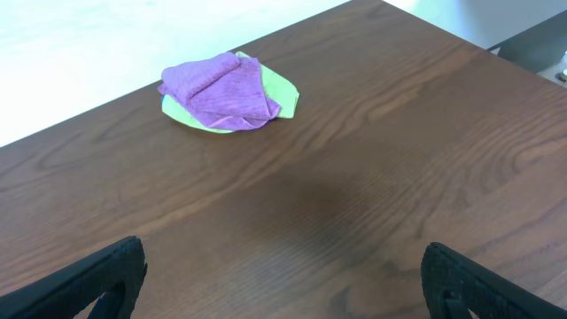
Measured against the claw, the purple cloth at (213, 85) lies left.
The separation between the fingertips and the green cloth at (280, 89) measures 41.8 centimetres.
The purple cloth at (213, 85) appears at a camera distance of 45.2 centimetres.
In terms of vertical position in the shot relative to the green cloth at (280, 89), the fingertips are further down.
